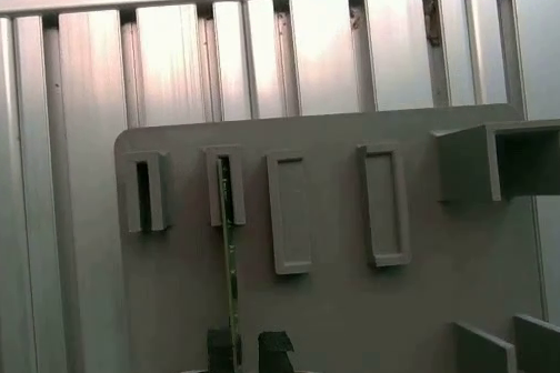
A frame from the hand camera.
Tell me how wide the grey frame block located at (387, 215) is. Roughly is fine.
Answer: 2 centimetres
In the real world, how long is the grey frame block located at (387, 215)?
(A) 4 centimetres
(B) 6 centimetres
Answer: (B)
